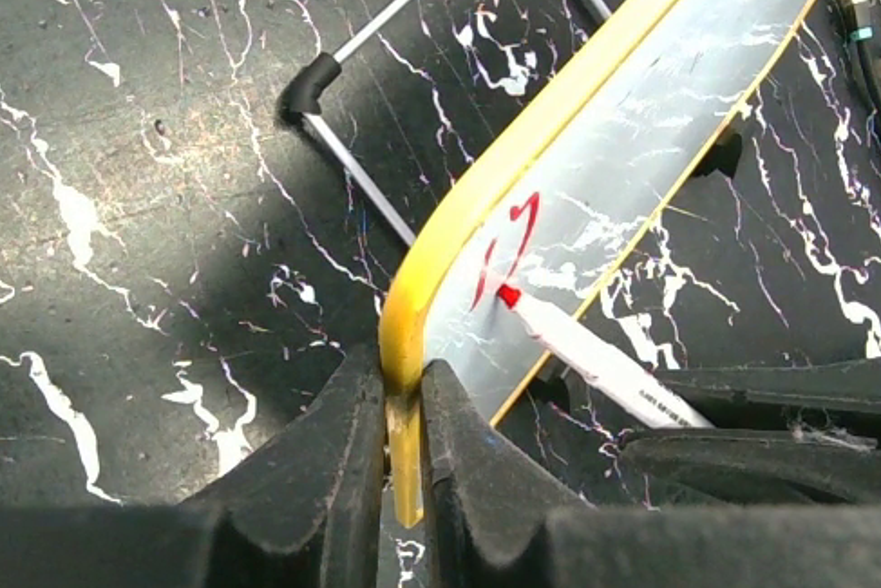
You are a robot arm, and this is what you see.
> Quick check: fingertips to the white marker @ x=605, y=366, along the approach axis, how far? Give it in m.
Approximately 0.009 m.
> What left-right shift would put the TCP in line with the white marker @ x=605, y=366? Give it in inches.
Right by 1.7 in.
